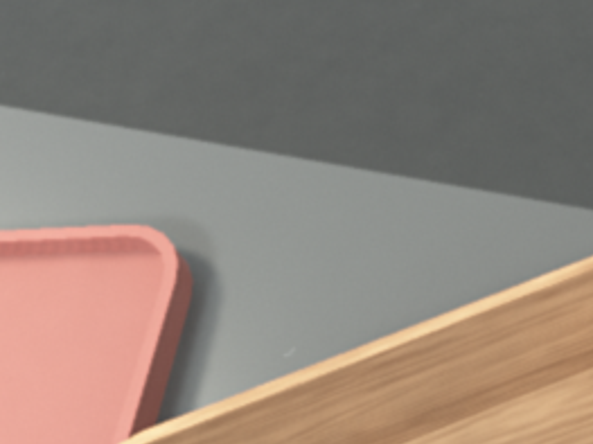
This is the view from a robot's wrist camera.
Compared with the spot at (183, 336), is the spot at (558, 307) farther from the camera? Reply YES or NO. NO
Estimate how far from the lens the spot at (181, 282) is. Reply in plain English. The camera is separated from the spot at (181, 282) by 347mm.
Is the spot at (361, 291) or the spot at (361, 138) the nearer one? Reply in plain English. Of the spot at (361, 138) and the spot at (361, 291), the one nearer the lens is the spot at (361, 291).
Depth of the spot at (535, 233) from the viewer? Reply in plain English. The distance from the camera to the spot at (535, 233) comes out to 314mm.
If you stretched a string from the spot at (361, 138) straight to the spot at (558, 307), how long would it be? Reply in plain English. The 3D distance between the spot at (361, 138) and the spot at (558, 307) comes to 1102mm.
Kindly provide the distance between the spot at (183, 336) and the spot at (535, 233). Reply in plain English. The direct distance between the spot at (183, 336) and the spot at (535, 233) works out to 154mm.
